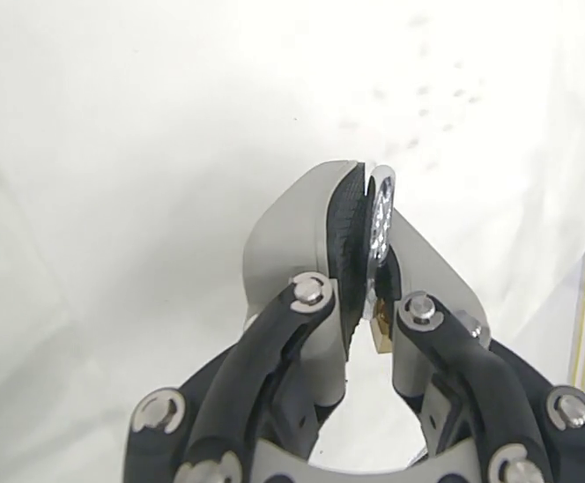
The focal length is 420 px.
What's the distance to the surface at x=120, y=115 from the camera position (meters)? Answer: 0.117 m
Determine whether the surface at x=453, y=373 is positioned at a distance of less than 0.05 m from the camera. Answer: nope
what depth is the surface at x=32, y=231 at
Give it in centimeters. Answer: 11.5 cm
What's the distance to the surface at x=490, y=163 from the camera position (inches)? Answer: 9.7 in
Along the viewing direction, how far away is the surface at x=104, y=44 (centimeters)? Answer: 11.0 cm
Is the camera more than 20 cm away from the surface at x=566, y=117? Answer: yep
